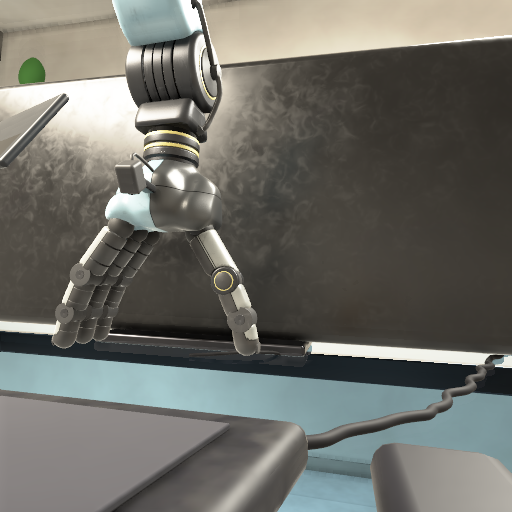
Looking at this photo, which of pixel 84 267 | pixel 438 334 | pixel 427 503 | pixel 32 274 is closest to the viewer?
pixel 427 503

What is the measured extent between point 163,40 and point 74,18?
2.554m

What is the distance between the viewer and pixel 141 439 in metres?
0.152

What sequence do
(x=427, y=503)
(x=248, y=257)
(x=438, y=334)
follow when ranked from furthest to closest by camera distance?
(x=248, y=257) > (x=438, y=334) > (x=427, y=503)

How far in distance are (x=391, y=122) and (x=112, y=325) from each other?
72.8cm

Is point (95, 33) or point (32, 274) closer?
point (32, 274)

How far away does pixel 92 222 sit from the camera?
0.880 m

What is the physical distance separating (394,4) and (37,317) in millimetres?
2175

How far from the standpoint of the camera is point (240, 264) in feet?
2.599

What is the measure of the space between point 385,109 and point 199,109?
0.491m

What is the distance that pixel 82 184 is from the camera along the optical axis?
896mm

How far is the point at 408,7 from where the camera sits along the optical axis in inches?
76.66

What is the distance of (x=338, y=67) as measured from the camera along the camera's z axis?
2.586ft

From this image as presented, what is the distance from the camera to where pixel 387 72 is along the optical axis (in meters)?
0.765

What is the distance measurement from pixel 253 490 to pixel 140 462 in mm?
40

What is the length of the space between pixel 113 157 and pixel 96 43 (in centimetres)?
193.5

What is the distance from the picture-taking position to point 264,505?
0.414ft

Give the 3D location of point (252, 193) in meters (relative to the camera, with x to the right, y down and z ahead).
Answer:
(-0.007, -0.132, 0.802)

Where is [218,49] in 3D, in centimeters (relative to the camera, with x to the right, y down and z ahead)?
(-21.3, -117.2, 216.1)

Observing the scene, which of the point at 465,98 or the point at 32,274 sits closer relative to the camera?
the point at 465,98

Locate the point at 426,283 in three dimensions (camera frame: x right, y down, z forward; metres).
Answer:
(0.318, 0.051, 0.710)

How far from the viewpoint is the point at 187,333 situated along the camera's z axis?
82.0 cm
